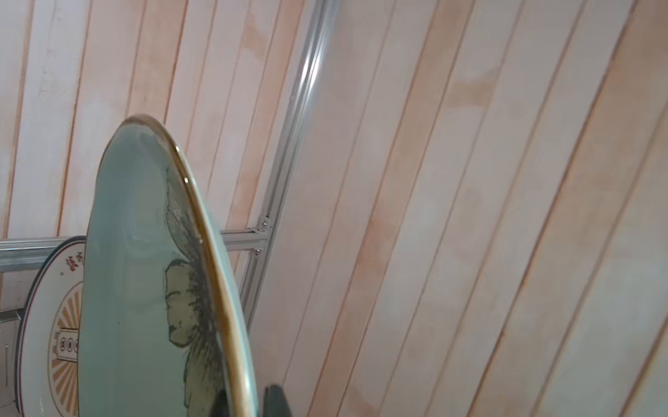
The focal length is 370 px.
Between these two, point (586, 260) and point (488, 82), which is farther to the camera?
point (488, 82)

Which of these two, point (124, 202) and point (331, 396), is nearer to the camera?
point (124, 202)

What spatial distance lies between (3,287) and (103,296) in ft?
1.395

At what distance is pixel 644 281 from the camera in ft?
1.823

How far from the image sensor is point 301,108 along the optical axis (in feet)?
2.523

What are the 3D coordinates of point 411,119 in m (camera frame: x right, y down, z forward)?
(0.125, -0.145, 0.689)

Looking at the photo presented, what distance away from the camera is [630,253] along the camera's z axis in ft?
1.842

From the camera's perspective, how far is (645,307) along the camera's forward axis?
21.85 inches

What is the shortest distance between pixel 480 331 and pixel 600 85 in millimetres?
356

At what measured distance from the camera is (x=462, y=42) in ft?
2.135

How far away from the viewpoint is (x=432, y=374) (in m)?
0.673

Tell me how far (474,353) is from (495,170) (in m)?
0.263

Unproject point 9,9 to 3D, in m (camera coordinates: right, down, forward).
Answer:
(-0.369, -0.216, 0.349)

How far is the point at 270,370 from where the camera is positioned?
0.833m

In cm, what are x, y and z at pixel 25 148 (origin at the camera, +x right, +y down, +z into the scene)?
(-39.4, -7.2, 40.1)

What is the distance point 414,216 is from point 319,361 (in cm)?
33.4

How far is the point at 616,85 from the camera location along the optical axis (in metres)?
0.566

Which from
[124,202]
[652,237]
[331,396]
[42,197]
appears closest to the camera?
[124,202]

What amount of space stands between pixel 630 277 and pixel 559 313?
87 millimetres

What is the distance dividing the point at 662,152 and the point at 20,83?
0.784 meters

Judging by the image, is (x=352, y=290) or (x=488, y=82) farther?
(x=352, y=290)

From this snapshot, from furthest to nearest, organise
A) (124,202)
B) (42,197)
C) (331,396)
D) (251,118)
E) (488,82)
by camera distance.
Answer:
(331,396)
(251,118)
(488,82)
(42,197)
(124,202)

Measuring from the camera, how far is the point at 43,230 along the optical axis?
1.467 feet
